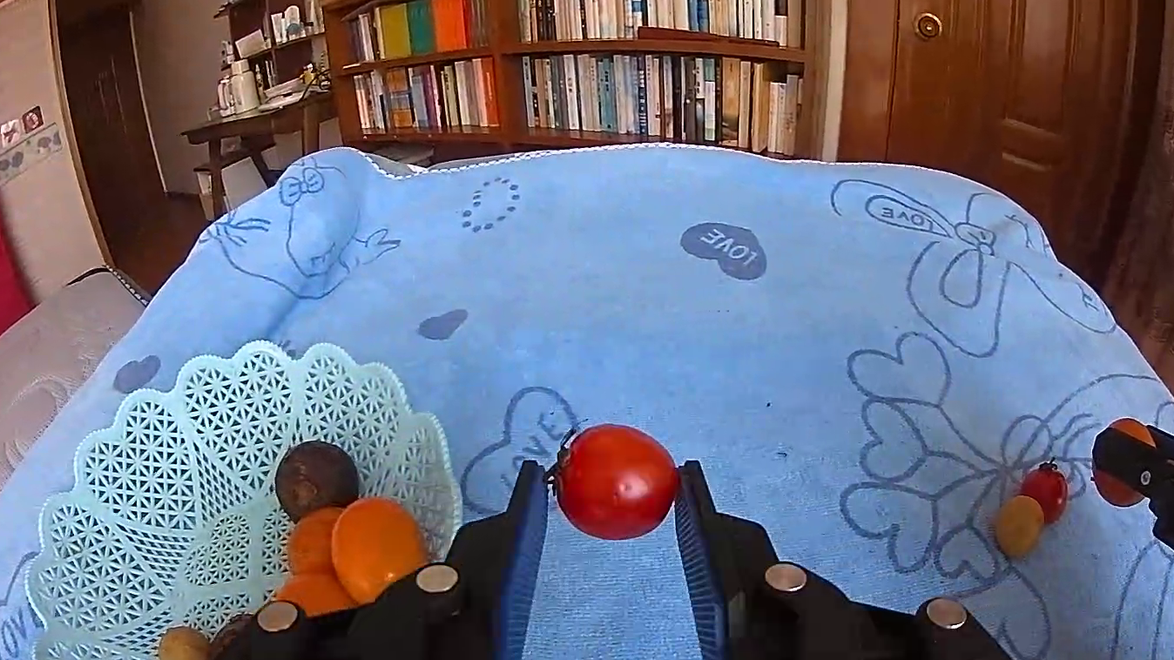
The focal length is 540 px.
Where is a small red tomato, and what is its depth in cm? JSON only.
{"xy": [614, 479], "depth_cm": 11.4}
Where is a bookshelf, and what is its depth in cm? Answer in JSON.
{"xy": [624, 77], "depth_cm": 122.8}
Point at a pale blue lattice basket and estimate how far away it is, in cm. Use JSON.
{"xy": [169, 529], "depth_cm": 19.2}
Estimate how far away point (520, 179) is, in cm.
47.8
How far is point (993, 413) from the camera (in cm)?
25.2
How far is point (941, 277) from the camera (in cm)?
35.5
